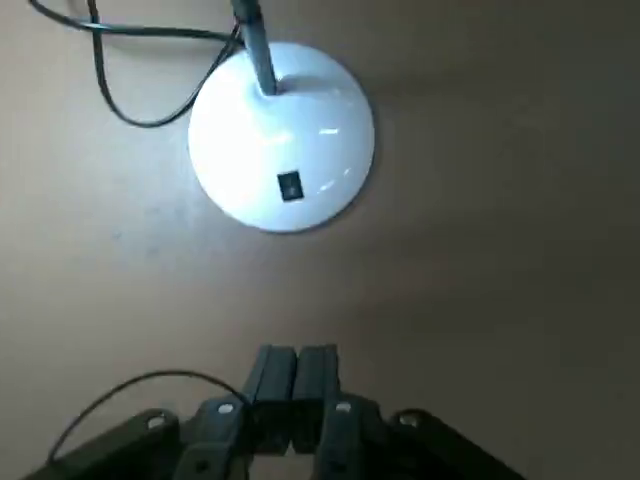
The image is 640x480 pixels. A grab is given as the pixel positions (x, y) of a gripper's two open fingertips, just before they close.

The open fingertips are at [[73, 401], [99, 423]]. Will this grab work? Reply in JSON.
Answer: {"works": true}

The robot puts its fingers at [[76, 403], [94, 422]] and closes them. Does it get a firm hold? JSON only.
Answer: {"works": true}

